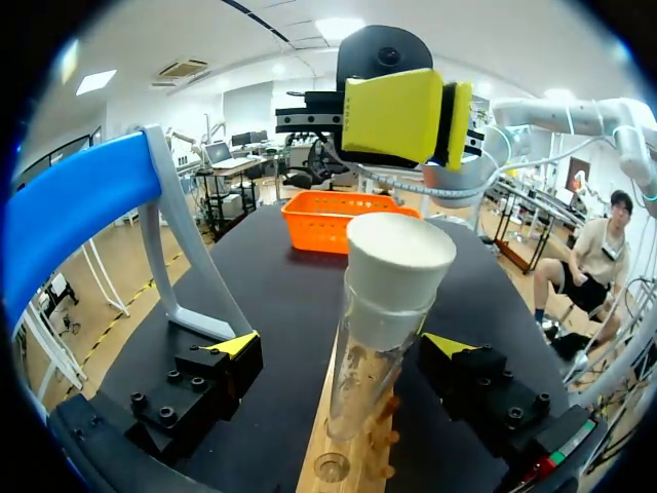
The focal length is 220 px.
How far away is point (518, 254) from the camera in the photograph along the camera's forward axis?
6.689 ft

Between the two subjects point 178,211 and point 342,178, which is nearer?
point 178,211

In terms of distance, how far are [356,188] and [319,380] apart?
3692mm

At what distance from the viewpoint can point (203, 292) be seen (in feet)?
1.076

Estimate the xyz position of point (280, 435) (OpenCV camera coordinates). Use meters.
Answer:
(-0.058, 0.178, 0.157)

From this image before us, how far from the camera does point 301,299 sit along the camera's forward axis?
33.3 centimetres

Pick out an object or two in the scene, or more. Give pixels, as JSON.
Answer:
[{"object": "stopper", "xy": [400, 258]}, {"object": "tube", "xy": [372, 359]}]

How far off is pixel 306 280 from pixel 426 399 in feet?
0.864

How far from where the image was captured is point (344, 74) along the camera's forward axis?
117mm

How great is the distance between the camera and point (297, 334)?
27.5 cm

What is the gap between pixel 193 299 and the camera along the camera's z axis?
0.310 meters

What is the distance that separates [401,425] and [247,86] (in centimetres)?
655.8

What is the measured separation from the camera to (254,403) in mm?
185

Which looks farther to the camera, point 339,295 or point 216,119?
point 216,119

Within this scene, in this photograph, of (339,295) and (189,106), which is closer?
(339,295)

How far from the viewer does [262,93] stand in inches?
164.86

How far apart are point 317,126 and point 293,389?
0.248m

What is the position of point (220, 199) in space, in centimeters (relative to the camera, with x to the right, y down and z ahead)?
(-110.0, -53.0, 175.8)
